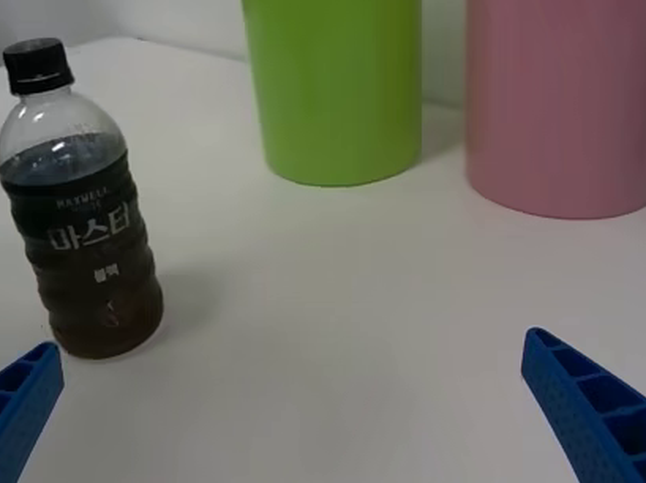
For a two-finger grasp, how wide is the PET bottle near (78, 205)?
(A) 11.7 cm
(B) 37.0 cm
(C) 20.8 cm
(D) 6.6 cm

(D)

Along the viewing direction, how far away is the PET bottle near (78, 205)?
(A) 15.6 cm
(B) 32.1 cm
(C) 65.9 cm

(B)

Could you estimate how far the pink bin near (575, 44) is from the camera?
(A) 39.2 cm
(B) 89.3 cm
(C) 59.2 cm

(A)

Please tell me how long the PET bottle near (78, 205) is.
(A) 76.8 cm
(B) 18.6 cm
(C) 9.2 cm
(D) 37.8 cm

(B)

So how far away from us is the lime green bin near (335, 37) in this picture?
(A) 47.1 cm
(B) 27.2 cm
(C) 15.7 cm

(A)

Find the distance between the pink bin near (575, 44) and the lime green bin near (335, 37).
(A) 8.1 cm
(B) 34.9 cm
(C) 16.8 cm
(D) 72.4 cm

(C)

